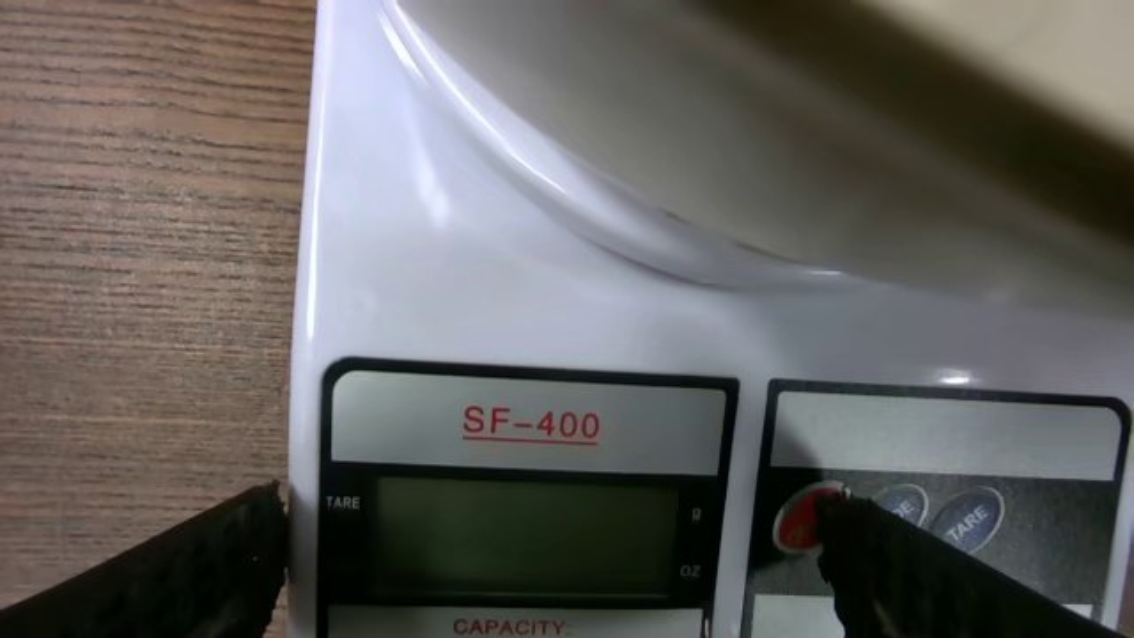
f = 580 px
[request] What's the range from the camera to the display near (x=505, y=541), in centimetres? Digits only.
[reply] 10
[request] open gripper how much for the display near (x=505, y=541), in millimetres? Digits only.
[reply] 20
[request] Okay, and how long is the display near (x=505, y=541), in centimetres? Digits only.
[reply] 5
